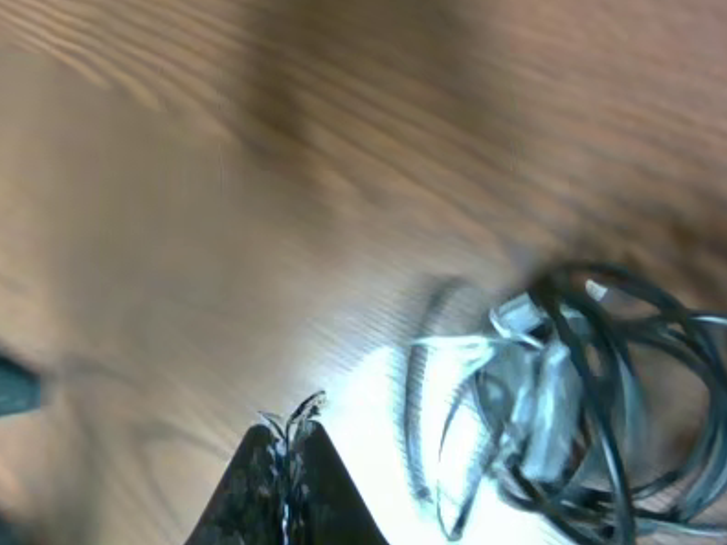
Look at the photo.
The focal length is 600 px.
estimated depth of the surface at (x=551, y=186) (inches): 11.8
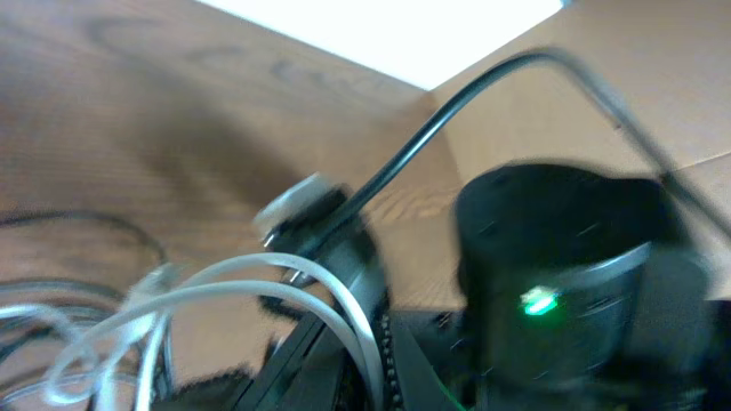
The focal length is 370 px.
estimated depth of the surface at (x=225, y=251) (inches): 16.4
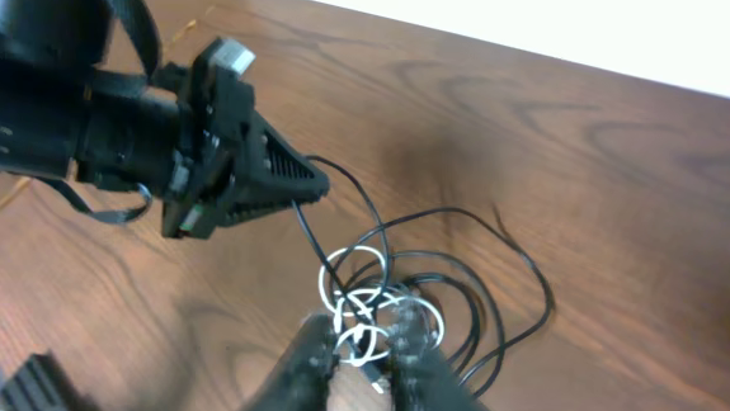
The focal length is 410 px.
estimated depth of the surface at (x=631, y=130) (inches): 19.5
